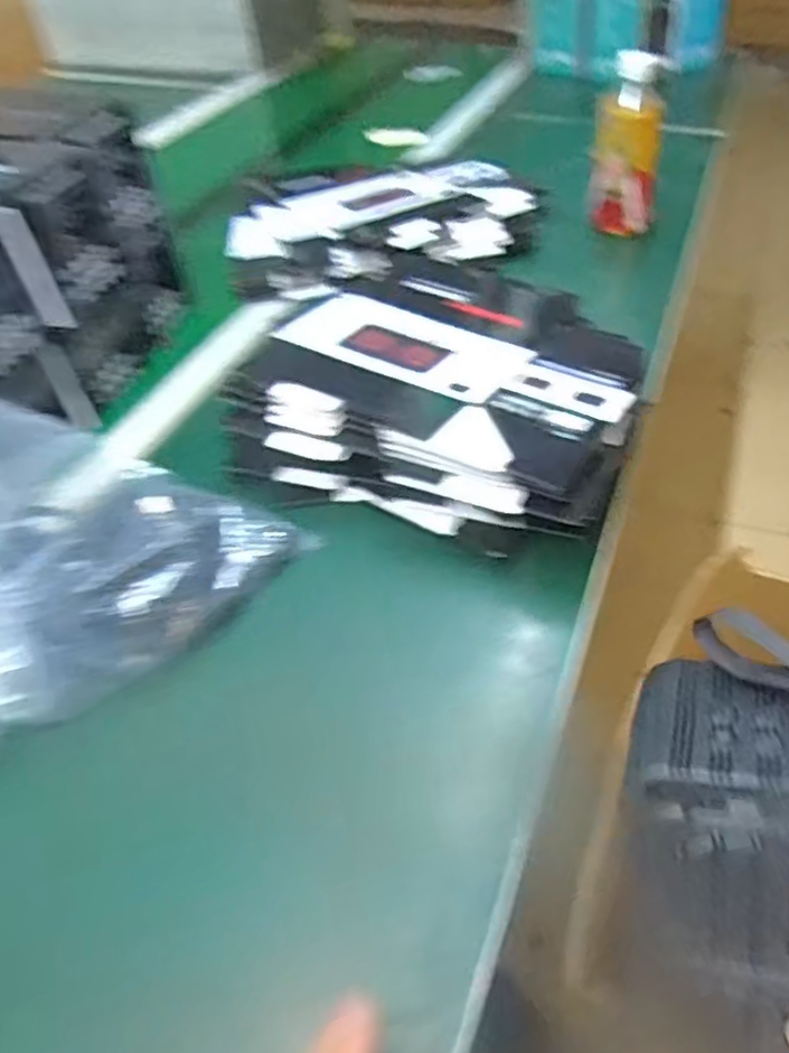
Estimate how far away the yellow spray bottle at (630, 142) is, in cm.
89.7
